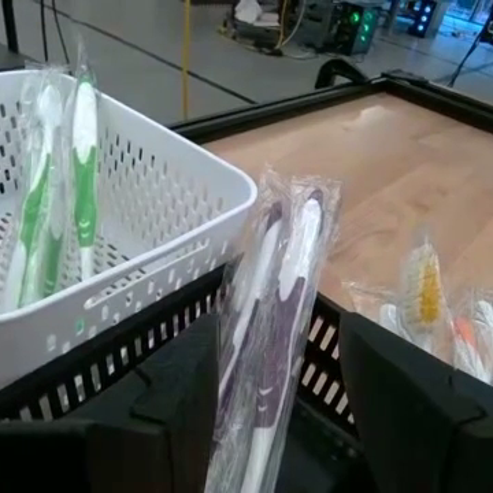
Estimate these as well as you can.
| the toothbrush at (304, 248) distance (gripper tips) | 8.6 cm |
